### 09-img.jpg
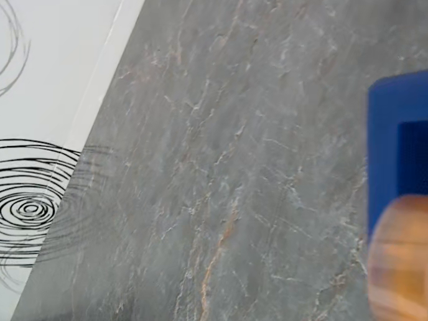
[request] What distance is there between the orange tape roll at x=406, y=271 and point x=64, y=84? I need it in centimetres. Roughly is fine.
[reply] The actual distance between the orange tape roll at x=406, y=271 and point x=64, y=84 is close to 55 cm.
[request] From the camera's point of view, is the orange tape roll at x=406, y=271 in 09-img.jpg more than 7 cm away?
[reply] Yes.
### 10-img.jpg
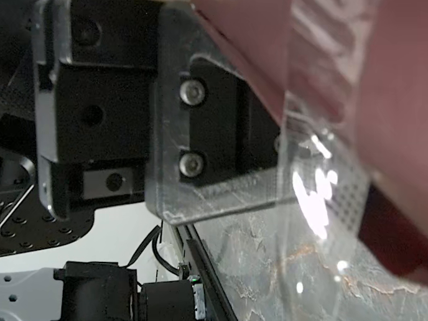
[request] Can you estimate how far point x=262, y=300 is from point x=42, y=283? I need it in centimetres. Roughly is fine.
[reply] Point x=42, y=283 and point x=262, y=300 are 20 cm apart.
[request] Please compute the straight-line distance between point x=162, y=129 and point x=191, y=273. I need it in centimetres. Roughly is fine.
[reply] Measured in 3D, the distance from point x=162, y=129 to point x=191, y=273 is 41 cm.
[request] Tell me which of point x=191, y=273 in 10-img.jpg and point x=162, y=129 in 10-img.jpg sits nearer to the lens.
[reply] From the camera's viewpoint, the closer of point x=191, y=273 in 10-img.jpg and point x=162, y=129 in 10-img.jpg is point x=162, y=129 in 10-img.jpg.
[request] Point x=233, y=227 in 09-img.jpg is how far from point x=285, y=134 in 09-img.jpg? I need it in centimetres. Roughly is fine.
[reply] The segment joining point x=285, y=134 in 09-img.jpg and point x=233, y=227 in 09-img.jpg has a length of 8 cm.
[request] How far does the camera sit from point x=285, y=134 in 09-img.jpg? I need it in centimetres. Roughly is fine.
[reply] The camera sees point x=285, y=134 in 09-img.jpg at a depth of 27 cm.
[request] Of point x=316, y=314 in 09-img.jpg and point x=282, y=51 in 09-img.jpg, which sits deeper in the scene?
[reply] In terms of distance to the camera, between point x=316, y=314 in 09-img.jpg and point x=282, y=51 in 09-img.jpg the larger belongs to point x=282, y=51 in 09-img.jpg.
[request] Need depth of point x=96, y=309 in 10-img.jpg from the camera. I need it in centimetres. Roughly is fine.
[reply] The z-distance from the camera to point x=96, y=309 in 10-img.jpg is 42 cm.
